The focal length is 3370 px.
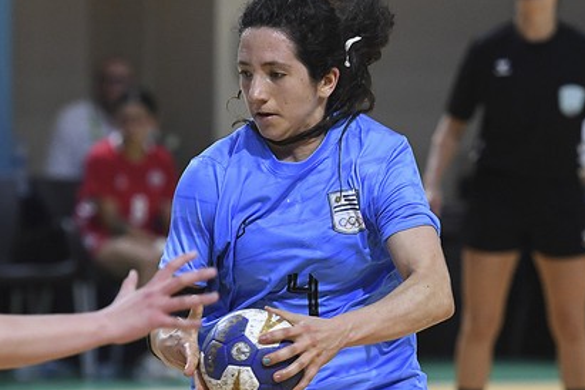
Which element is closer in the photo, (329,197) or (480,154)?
(329,197)

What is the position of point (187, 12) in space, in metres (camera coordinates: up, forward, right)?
(1.23, 22.71, -0.71)

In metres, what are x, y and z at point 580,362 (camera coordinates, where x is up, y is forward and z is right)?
(-0.63, 12.64, 1.08)

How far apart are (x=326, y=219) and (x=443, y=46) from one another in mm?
19269

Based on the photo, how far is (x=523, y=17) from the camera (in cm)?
1251

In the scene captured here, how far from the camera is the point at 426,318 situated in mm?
6359

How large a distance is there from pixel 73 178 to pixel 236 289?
13375mm

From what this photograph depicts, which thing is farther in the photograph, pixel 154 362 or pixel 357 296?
pixel 154 362

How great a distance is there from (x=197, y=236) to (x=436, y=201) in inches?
198

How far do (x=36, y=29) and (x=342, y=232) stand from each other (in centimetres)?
1791

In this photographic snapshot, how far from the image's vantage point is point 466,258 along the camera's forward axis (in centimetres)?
1266

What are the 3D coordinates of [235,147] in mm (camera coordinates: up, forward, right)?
(101, 7153, -121)

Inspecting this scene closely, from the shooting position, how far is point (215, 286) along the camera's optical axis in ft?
23.1

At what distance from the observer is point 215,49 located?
71.6 feet

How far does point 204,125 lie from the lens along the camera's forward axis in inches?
876

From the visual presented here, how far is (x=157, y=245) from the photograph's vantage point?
1905cm

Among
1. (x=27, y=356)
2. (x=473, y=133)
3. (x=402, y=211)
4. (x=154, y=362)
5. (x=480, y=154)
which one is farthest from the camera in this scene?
(x=473, y=133)

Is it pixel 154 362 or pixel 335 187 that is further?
pixel 154 362

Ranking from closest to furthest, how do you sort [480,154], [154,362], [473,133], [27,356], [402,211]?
[27,356] < [402,211] < [480,154] < [154,362] < [473,133]

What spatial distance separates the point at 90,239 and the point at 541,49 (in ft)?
23.1

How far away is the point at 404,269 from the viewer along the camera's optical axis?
6550 millimetres

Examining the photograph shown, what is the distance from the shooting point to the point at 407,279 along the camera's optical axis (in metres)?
6.47

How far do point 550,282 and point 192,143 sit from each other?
10204mm
